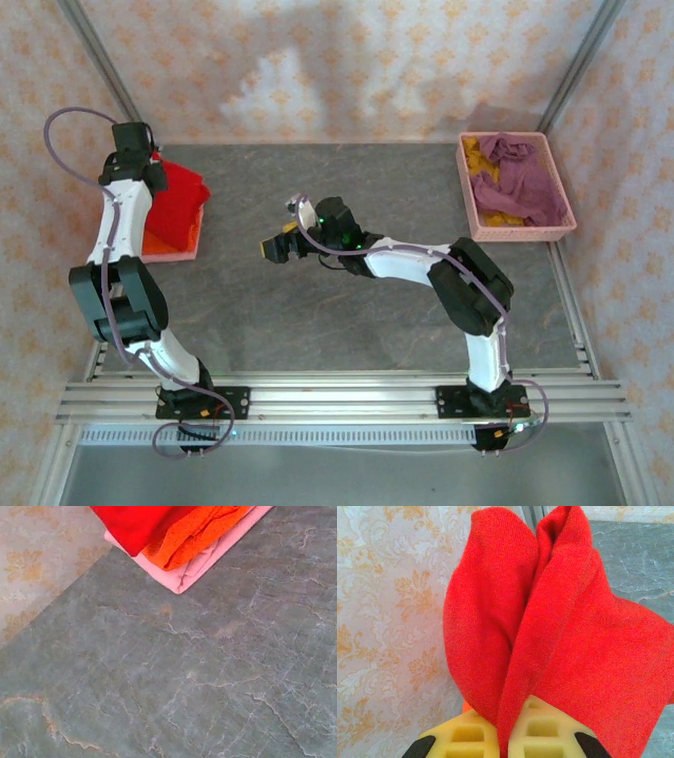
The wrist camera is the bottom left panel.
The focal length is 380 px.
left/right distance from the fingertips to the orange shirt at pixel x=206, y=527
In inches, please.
0.7 in to the right.
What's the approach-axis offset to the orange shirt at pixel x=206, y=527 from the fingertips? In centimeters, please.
26.1 cm.
